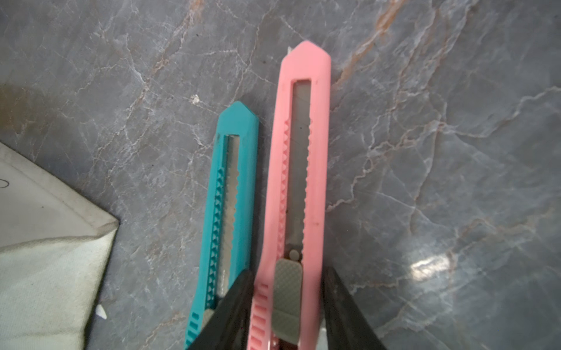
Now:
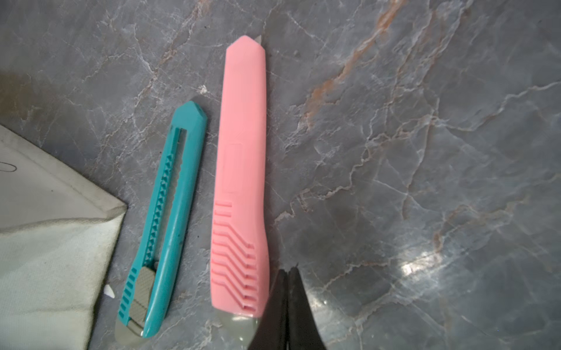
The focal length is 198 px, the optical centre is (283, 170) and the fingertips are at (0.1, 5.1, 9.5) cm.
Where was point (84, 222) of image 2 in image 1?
[71, 241]
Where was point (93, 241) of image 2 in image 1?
[83, 259]
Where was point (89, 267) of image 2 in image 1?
[79, 287]
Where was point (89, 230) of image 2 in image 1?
[78, 248]
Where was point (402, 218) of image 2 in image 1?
[410, 234]
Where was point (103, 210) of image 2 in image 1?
[94, 227]
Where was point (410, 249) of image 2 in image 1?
[420, 269]
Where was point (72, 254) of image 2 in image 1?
[61, 274]
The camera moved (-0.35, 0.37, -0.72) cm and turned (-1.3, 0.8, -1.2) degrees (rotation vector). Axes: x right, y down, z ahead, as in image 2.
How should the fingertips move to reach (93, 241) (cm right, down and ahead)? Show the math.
Same point in image 1: (83, 259)
Lens distortion: small
With the camera's turn undone = (83, 259) rotated by (1.3, -0.8, 1.2) degrees = (78, 251)
Parallax in x = 78 − 93 = -15 px
Pixels from centre = 78 − 283 = -205 px
Depth = (focal length × move right − pixels from centre × move ahead) ÷ parallax = (198 × (-0.35) − (-205) × (-0.72)) ÷ (-15) = (-69.3 − 147.6) ÷ (-15) = -216.9 ÷ (-15) = 14.5 cm
Right of the camera ≈ -14.0 cm
Down from the camera ≈ 4.9 cm
From the fingertips = (right, down, depth) − fingertips = (-14.0, 4.9, 14.5) − (0.1, 5.1, 9.5) = (-14.1, -0.2, 5.0) cm
If I closed now, would that point be between the fingertips? no
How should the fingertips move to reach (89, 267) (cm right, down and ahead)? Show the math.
Same point in image 1: (79, 287)
Lens distortion: small
With the camera's turn undone = (79, 287) rotated by (1.3, -0.8, 1.2) degrees = (74, 278)
Parallax in x = 74 − 89 = -15 px
Pixels from centre = 74 − 283 = -209 px
Depth = (focal length × move right − pixels from centre × move ahead) ÷ parallax = (198 × (-0.35) − (-209) × (-0.72)) ÷ (-15) = (-69.3 − 150.48) ÷ (-15) = -219.78 ÷ (-15) = 14.7 cm
Right of the camera ≈ -14.5 cm
Down from the camera ≈ 6.7 cm
From the fingertips = (right, down, depth) − fingertips = (-14.5, 6.7, 14.7) − (0.1, 5.1, 9.5) = (-14.6, 1.6, 5.2) cm
If I closed now, would that point be between the fingertips? no
